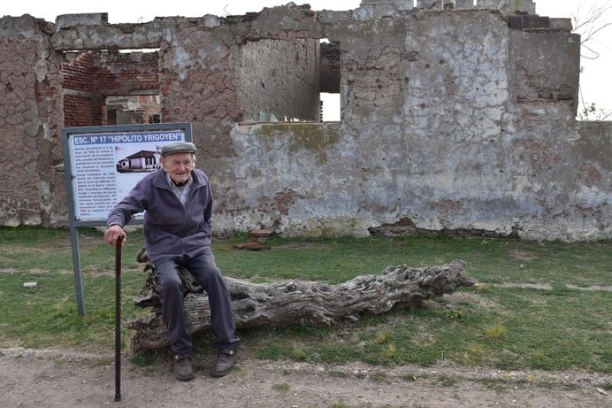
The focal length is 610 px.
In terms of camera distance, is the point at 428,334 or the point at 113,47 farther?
the point at 113,47

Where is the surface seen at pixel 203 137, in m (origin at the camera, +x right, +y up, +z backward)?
(-1.64, 1.07, -9.73)

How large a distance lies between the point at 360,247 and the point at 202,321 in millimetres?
4683

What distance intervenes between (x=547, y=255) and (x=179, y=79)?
614 centimetres

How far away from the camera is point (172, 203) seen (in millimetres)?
4301

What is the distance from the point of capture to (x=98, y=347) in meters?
4.82

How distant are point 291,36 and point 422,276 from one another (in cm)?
535

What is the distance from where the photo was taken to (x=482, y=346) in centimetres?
456

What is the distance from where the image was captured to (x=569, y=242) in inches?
363

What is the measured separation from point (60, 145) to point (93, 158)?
5.61m

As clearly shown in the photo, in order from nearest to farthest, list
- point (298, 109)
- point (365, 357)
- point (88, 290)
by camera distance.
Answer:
point (365, 357), point (88, 290), point (298, 109)

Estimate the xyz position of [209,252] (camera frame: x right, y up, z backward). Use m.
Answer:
(-0.71, -0.36, -4.46)

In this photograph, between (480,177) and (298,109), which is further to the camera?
(298,109)

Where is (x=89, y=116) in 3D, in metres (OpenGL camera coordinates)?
(-5.20, 2.09, -14.57)

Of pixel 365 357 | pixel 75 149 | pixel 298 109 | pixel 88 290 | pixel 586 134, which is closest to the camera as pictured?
pixel 365 357

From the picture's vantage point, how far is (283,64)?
13.0 m

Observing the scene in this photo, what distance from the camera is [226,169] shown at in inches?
384

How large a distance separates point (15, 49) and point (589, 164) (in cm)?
939

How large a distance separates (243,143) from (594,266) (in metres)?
5.34

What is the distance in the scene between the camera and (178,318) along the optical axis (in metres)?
4.23

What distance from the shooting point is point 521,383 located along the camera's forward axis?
399 centimetres

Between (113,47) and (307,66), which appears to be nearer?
(113,47)

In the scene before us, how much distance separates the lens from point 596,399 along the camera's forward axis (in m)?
3.76
